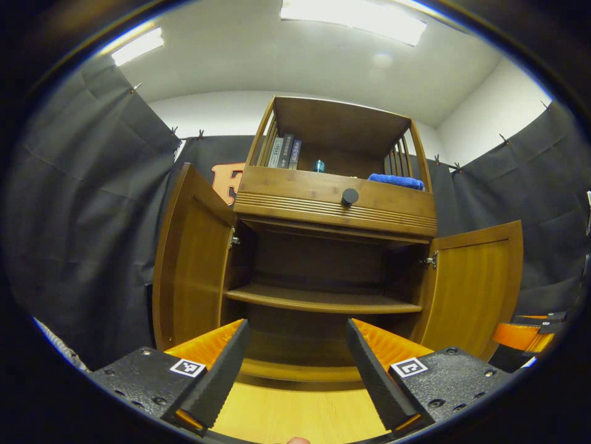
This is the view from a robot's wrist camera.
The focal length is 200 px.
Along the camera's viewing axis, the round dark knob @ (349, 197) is 460 mm out.
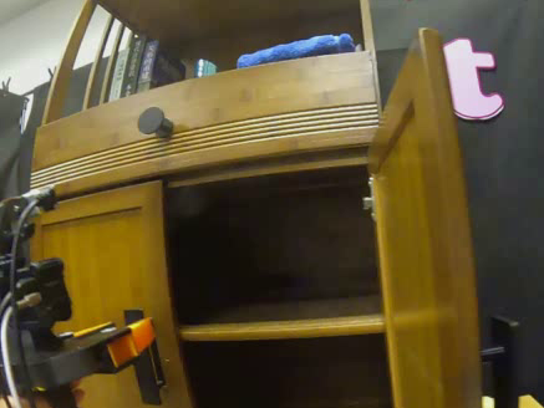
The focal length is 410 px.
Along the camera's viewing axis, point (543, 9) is 911 mm out.
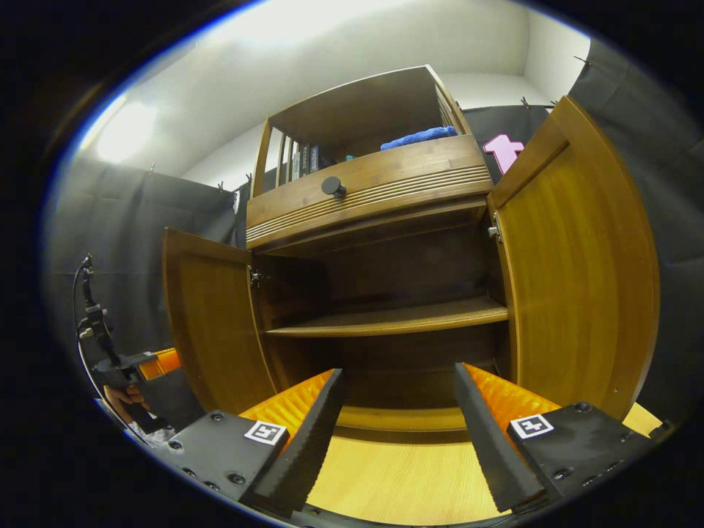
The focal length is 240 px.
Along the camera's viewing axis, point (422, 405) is 539 mm out.
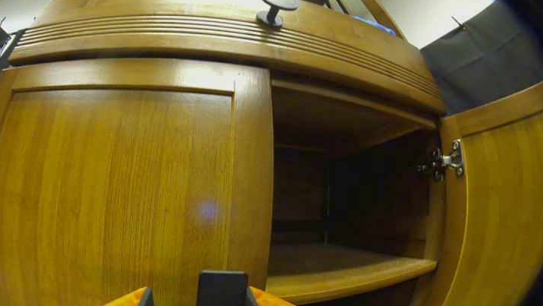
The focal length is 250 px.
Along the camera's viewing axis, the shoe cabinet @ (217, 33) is 211 mm out.
